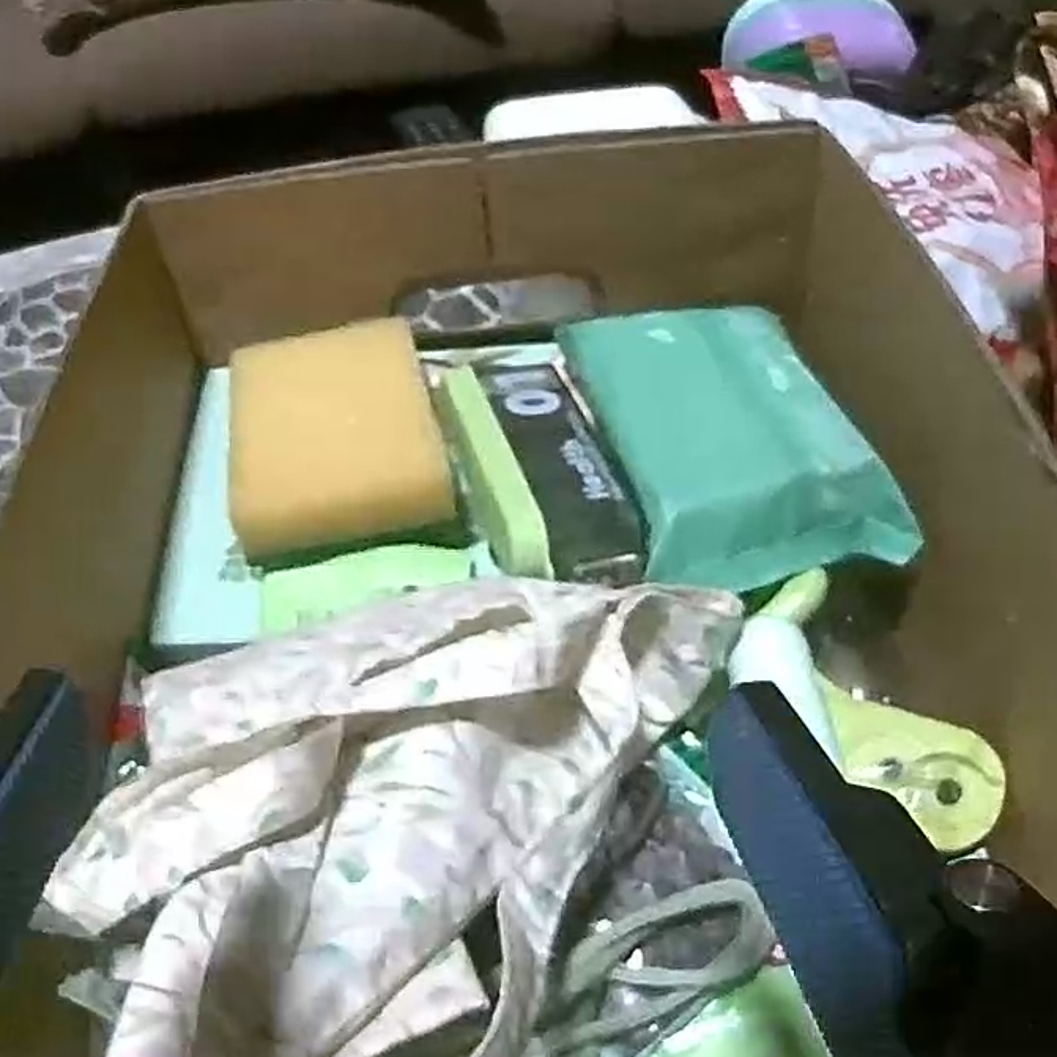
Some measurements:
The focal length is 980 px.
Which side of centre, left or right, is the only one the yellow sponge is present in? Left
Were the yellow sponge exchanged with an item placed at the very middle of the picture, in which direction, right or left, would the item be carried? Left
